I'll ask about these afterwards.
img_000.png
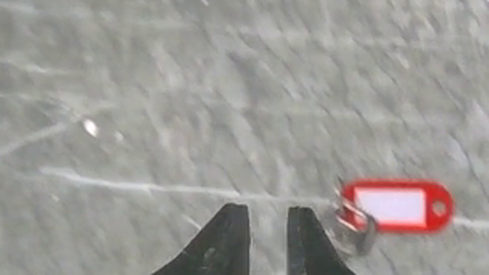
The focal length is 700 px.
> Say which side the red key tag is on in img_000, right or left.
right
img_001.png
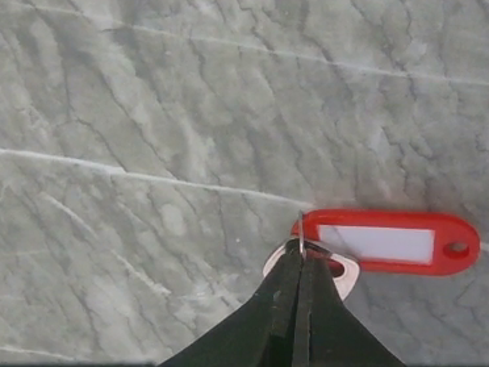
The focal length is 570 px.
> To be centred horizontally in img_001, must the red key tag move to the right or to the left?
left
